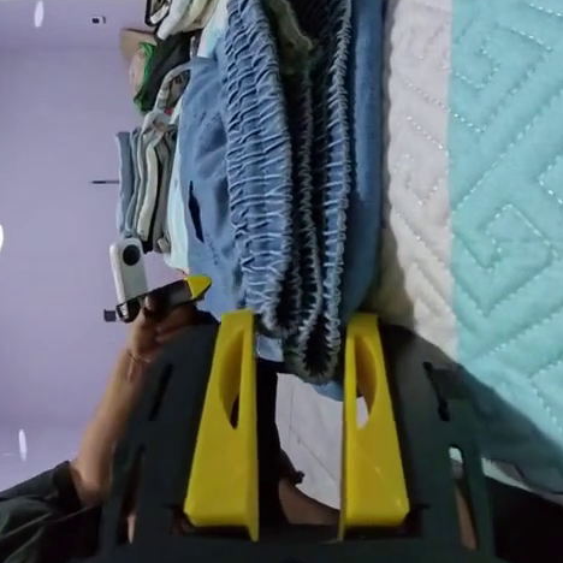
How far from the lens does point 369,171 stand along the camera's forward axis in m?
0.150

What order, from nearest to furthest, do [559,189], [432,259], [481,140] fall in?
[559,189]
[481,140]
[432,259]

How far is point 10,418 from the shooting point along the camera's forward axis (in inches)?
117.55

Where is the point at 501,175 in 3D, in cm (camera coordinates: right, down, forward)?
(7.2, -3.7, 9.7)

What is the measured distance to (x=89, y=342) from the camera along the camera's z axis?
3221 millimetres

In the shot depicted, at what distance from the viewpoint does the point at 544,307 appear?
0.284ft

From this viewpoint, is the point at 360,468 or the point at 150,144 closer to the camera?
the point at 360,468

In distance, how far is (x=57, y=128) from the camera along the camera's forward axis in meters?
2.778

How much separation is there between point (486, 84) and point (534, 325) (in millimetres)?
85

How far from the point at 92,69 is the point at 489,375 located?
3940mm

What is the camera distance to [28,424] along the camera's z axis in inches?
121.03

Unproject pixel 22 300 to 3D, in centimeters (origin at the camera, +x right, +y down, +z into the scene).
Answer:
(-263.8, 12.3, 290.2)

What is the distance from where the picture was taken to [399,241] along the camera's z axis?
0.147m

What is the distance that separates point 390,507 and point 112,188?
11.514ft

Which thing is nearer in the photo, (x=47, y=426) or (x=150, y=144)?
(x=150, y=144)

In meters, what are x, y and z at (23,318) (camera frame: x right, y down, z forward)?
(-2.660, 0.309, 2.930)

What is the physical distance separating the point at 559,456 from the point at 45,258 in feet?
12.392

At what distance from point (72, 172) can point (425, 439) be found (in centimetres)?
369.8

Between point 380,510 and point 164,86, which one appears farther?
point 164,86

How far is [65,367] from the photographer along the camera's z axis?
124.54 inches

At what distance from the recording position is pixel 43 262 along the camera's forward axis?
294.6 cm

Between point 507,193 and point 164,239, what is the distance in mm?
1099

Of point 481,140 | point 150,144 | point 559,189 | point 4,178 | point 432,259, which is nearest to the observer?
point 559,189
